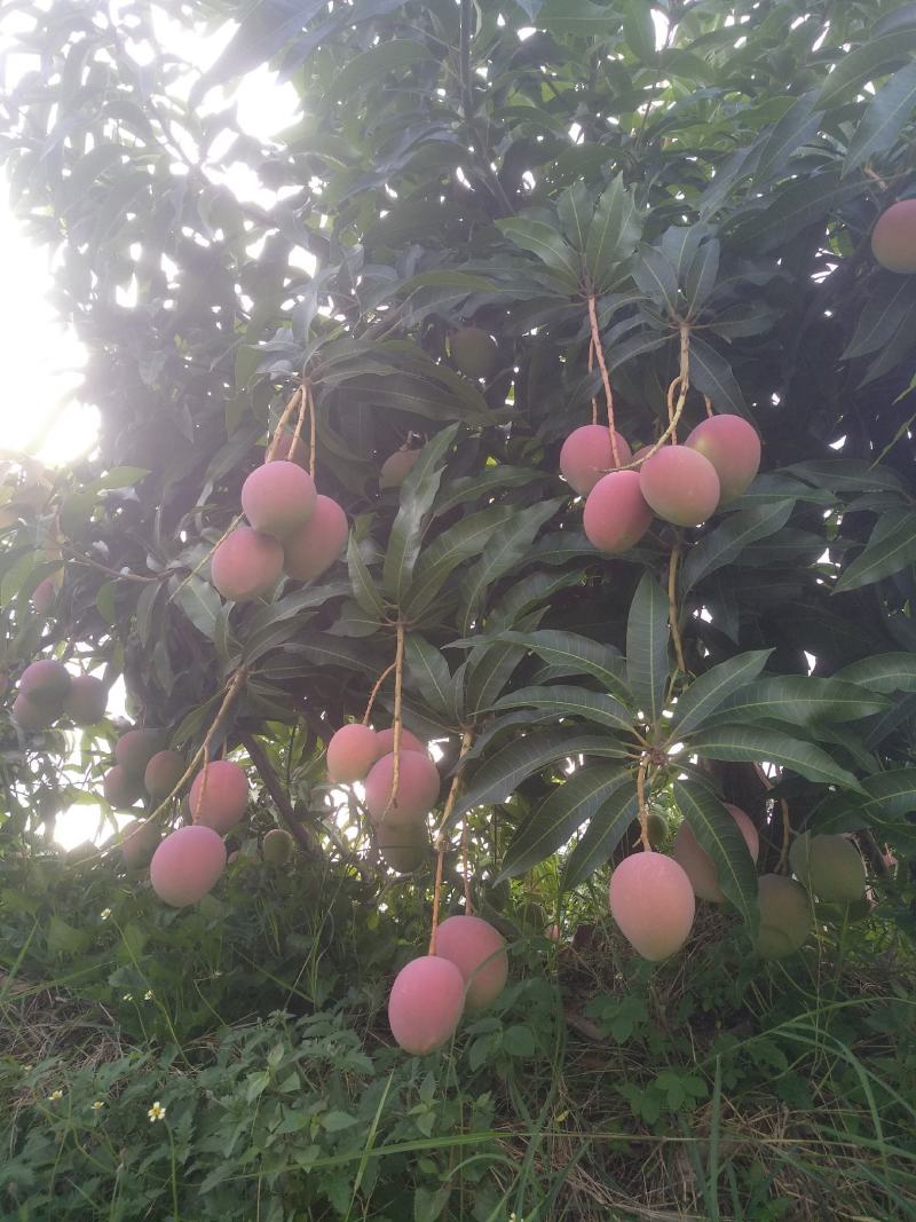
width across the red blushed mango at (x=653, y=905) (mm):
80
straight-line distance the hanging fruit stem at (x=441, y=837) to the green leaf at (x=800, y=701) (mm):
395
the hanging fruit stem at (x=441, y=837) camera distance (mm):
1167
object width the green leaf at (x=800, y=701) (mm):
49
the hanging fruit stem at (x=441, y=837) long side (mm):
247
